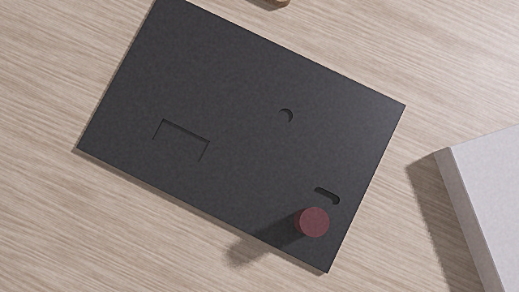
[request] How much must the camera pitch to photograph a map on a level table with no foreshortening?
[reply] 7 deg
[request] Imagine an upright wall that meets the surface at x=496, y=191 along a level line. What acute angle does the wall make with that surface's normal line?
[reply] 0 deg
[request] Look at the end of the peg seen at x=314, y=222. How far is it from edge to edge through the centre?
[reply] 1.7 cm
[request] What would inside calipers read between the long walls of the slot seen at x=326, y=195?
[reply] 0.7 cm
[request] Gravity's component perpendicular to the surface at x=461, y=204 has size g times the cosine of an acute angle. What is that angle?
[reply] 90 deg
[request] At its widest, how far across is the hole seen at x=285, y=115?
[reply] 1.1 cm
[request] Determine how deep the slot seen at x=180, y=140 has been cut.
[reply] 0.3 cm
